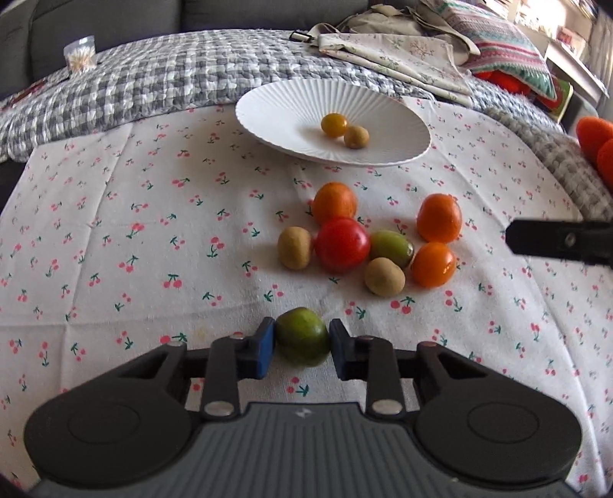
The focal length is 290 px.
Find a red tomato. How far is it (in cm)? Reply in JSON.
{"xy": [342, 245], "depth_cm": 18.7}
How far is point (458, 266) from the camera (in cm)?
21.3
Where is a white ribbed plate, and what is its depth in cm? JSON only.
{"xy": [290, 103], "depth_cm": 32.3}
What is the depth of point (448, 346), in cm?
17.0
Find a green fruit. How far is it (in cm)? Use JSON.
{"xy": [302, 336], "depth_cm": 13.6}
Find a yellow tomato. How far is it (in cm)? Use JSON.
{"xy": [333, 125], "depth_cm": 29.6}
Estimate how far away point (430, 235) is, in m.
0.22
